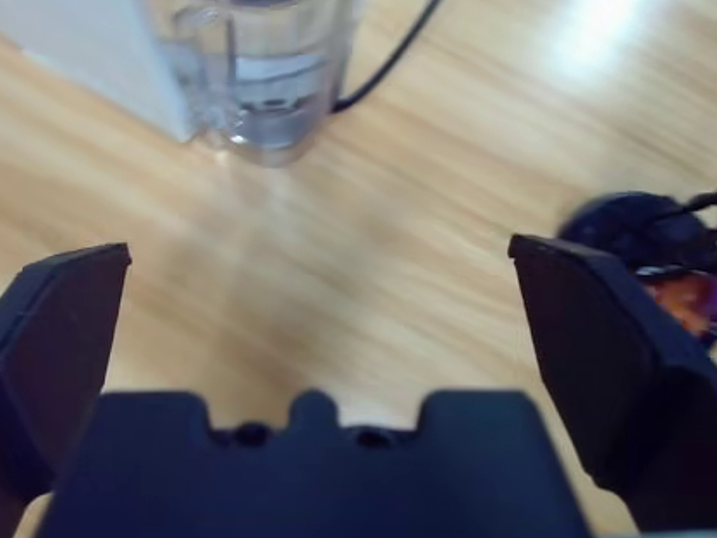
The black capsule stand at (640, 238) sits 32cm from the camera.
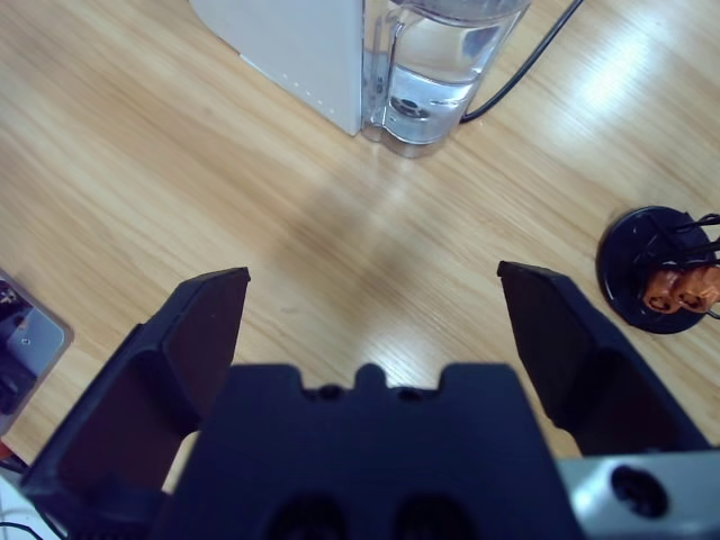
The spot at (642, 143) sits 30cm from the camera.
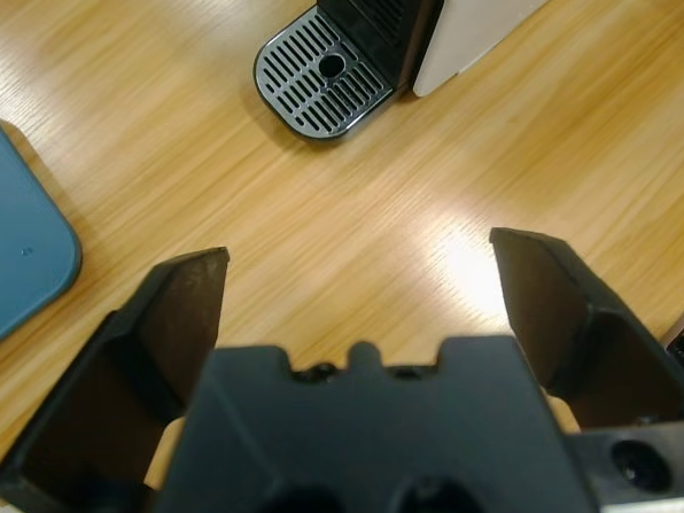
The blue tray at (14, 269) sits 25cm from the camera.
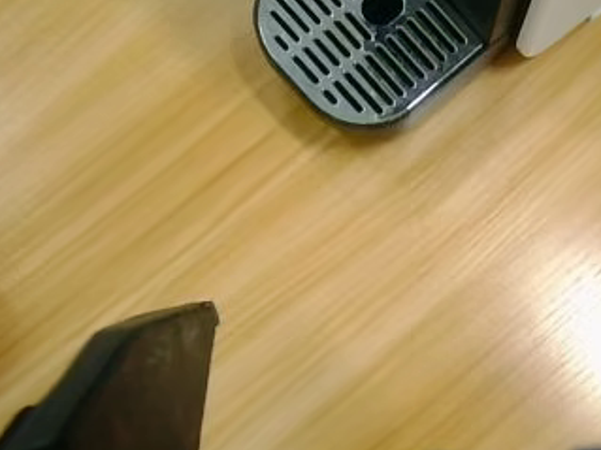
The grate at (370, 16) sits 27cm from the camera.
